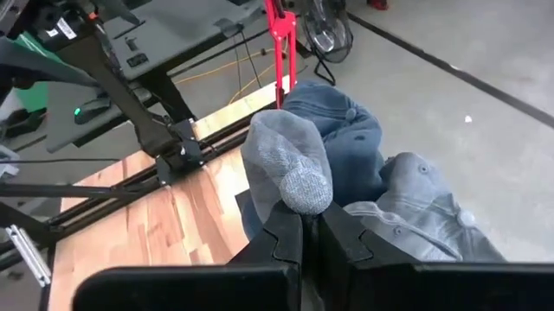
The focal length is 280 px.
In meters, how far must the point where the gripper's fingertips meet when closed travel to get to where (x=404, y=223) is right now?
0.16

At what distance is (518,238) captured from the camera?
1.21m

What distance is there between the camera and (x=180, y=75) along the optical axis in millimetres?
2873

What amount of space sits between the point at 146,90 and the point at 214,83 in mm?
1764

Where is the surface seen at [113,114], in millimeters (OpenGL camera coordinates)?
(-548, 135, -911)

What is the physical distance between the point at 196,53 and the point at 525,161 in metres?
1.64

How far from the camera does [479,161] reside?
4.870 feet

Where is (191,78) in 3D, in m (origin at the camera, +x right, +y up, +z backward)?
(-0.893, 0.769, -2.778)

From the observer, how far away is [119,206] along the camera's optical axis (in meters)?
0.72

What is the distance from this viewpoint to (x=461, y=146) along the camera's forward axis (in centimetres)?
156.7

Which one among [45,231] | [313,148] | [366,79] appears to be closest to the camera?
[313,148]

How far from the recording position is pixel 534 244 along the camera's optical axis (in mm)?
1180

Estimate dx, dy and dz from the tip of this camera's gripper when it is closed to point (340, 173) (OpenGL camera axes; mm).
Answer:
(47, 1, -168)

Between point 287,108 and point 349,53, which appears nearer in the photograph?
point 287,108

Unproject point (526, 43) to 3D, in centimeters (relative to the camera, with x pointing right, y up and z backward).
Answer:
(170.8, 78.4, -195.0)

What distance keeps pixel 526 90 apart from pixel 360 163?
2060 millimetres

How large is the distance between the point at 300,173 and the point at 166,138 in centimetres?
60.5

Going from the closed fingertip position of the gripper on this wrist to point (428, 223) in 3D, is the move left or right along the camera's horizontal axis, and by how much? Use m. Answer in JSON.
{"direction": "right", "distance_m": 0.115}

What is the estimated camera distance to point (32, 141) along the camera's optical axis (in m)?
2.73

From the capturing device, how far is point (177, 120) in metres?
1.06

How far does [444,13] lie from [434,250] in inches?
112.16

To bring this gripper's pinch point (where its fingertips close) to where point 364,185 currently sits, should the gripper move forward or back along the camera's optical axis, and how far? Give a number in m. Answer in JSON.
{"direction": "forward", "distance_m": 0.157}

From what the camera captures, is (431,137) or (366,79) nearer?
(431,137)

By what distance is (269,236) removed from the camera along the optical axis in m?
0.07

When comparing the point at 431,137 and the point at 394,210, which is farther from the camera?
the point at 431,137

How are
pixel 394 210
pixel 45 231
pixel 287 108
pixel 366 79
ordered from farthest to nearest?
pixel 366 79 → pixel 45 231 → pixel 287 108 → pixel 394 210

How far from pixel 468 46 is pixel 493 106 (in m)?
0.66
